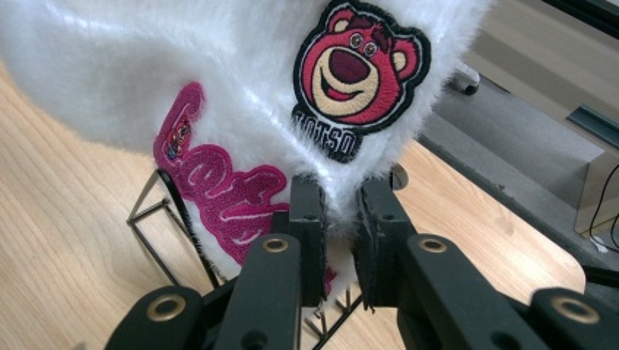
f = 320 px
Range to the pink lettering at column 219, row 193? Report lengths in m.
0.110 m
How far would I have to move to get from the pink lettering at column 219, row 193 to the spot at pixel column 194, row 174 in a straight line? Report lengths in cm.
1.2 cm
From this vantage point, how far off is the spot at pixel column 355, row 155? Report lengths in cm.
9.5 cm
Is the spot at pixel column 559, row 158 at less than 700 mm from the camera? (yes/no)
No
